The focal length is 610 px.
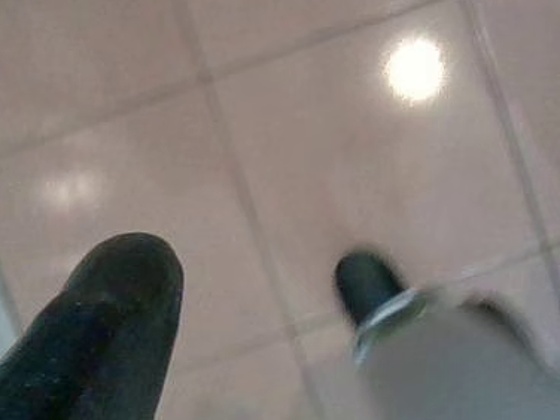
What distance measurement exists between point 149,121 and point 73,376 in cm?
63.2

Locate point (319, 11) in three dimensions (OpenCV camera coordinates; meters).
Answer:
(0.043, -0.210, 0.653)

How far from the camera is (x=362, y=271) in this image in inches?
25.33

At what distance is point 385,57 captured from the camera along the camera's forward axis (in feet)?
2.17

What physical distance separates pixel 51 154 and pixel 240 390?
335 mm

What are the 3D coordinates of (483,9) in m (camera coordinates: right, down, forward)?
(0.216, -0.213, 0.637)

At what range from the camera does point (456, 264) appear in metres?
0.66

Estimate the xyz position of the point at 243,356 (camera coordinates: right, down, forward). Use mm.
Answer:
(-41, 166, 687)

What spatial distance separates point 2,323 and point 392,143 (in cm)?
48.2

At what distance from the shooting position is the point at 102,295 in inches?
3.11

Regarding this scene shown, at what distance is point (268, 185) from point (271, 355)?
19.3cm

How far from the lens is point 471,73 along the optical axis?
2.099ft

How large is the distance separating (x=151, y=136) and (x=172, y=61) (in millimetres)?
83

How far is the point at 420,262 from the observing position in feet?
2.19

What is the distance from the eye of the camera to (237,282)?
0.68m

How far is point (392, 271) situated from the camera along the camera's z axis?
643 mm

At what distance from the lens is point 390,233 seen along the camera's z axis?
26.37 inches

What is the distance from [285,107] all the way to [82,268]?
0.58 metres
